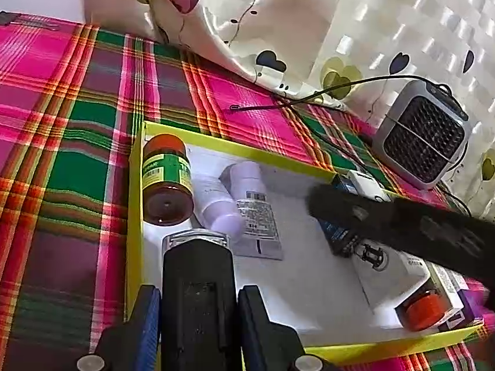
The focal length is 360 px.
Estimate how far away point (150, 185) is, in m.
0.193
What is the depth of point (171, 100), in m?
0.341
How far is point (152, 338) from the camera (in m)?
0.096
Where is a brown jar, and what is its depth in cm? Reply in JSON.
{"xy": [166, 167], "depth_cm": 20.2}
